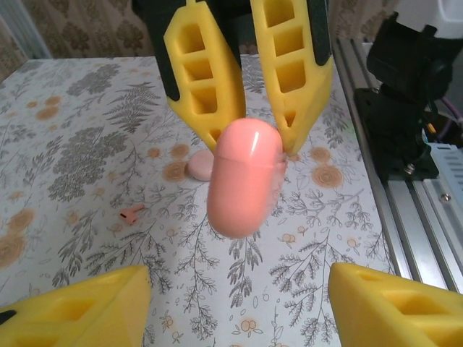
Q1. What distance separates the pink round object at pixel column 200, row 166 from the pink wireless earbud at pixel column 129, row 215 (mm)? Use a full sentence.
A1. As the crow flies, the pink round object at pixel column 200, row 166 to the pink wireless earbud at pixel column 129, row 215 is 105mm.

